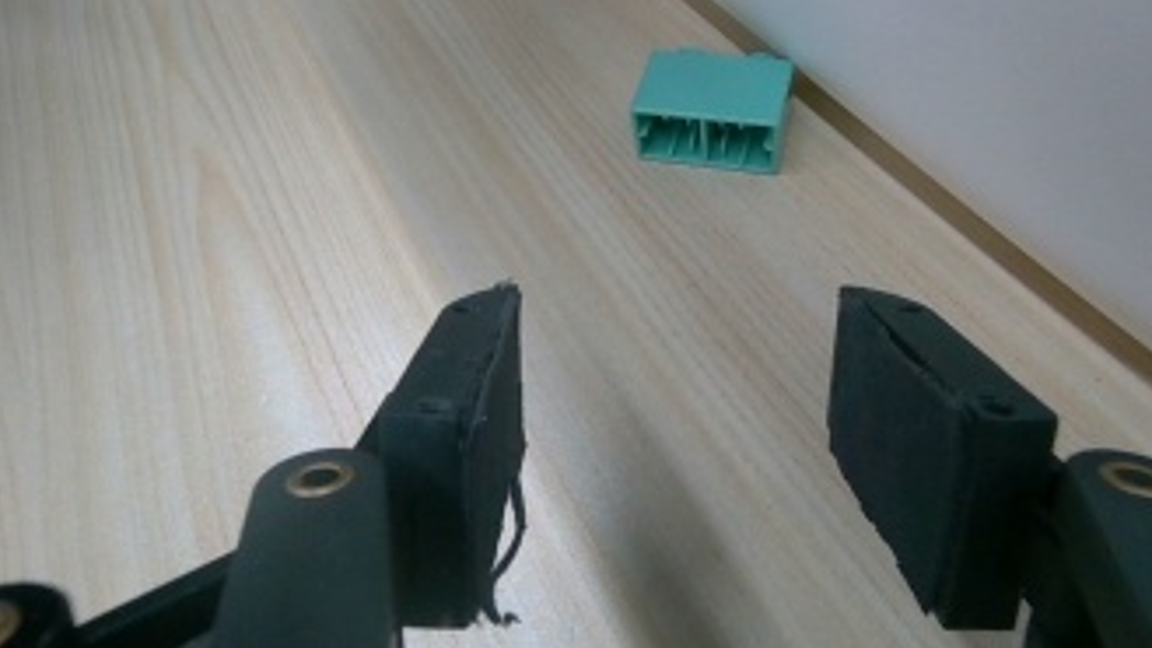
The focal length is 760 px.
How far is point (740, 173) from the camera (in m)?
0.167
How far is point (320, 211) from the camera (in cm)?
17.9
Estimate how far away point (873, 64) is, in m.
0.142
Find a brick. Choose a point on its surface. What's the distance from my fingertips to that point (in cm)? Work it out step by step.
Where the fingertips would meet: pixel (671, 338), depth ≈ 11.2 cm
Brick: pixel (712, 110), depth ≈ 15.7 cm
Forward = object depth − fingertip depth = 15.7 − 11.2 = 4.5 cm
Right of the fingertips ≈ 1.2 cm
Down from the fingertips ≈ -4.4 cm
Total distance = √(forward² + right² + down²) = √(4.5² + 1.2² + (-4.4)²) = 6.4 cm
